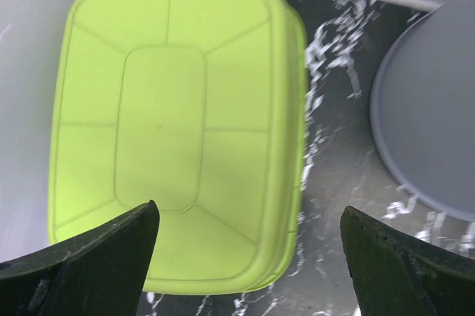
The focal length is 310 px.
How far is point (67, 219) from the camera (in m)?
0.305
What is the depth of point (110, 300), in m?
0.101
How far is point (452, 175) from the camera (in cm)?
33.6
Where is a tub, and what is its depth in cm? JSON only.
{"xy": [169, 142], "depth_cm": 29.6}
